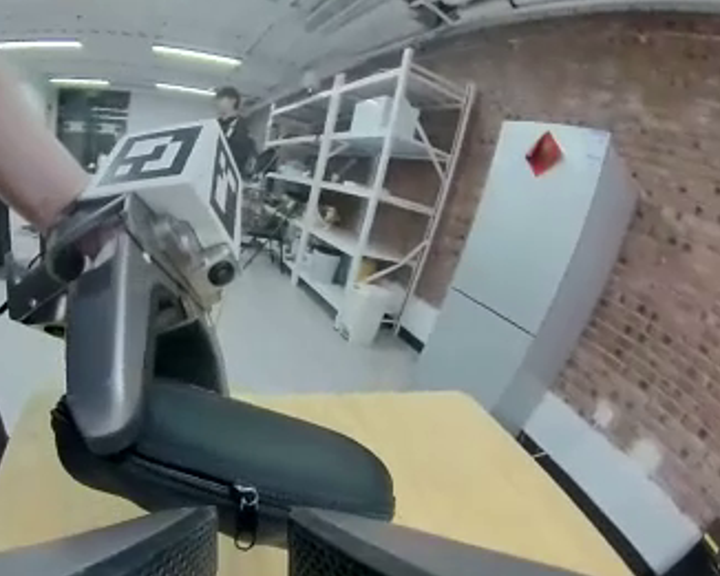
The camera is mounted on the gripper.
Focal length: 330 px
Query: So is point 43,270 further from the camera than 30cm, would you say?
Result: No
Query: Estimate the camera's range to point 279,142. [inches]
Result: About 134.5in.
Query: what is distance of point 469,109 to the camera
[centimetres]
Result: Around 232.8cm.
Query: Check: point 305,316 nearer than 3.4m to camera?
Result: Yes
